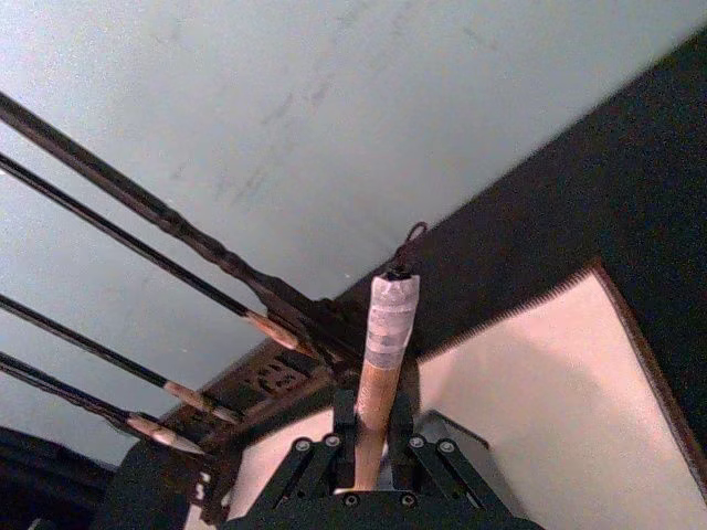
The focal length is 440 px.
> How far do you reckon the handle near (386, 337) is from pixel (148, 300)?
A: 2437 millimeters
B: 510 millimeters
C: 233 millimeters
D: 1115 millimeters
B
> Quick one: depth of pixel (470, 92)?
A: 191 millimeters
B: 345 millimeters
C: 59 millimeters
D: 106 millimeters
B
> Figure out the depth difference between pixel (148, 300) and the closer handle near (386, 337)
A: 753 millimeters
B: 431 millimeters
B
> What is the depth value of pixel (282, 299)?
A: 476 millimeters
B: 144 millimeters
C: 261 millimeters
C
